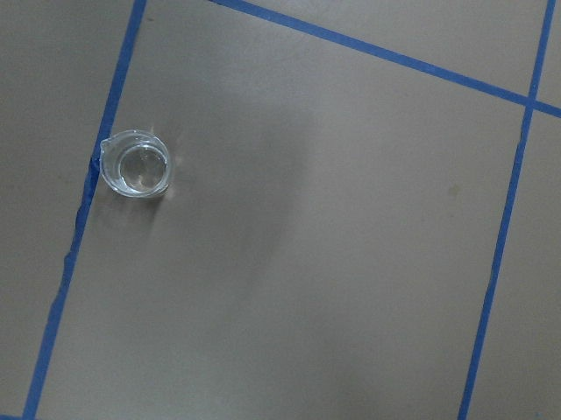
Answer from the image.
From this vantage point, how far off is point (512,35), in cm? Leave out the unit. 43
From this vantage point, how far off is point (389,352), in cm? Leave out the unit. 40
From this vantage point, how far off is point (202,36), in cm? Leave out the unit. 37
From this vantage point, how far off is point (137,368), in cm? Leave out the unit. 35
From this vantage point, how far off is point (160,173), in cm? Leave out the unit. 36
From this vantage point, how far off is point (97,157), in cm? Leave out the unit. 35
